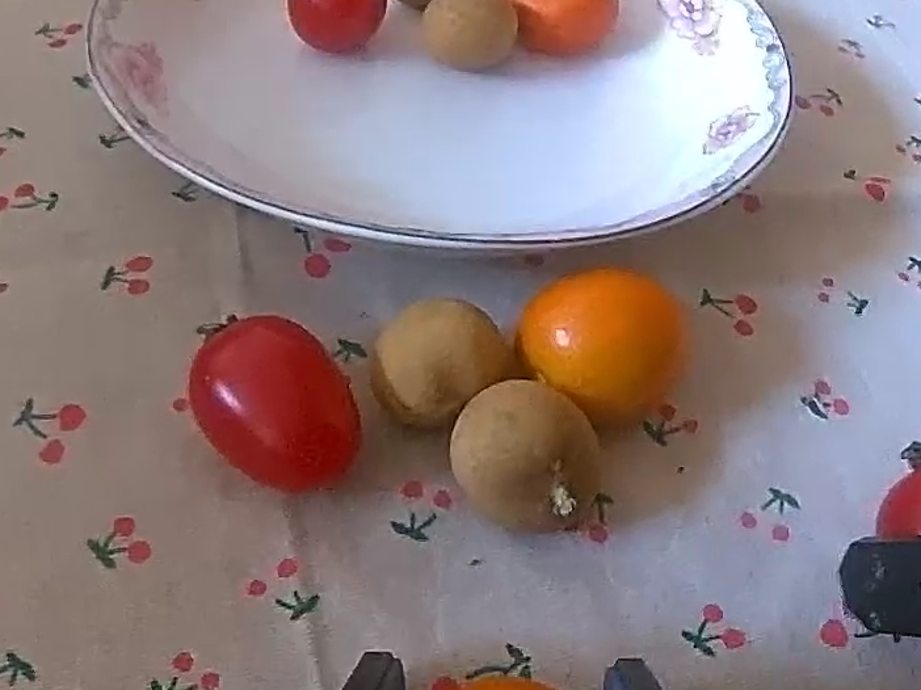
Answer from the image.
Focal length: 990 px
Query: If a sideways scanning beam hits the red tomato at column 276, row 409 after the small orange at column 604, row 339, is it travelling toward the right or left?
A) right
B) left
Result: B
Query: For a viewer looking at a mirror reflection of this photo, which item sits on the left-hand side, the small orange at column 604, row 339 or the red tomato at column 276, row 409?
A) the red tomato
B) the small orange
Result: B
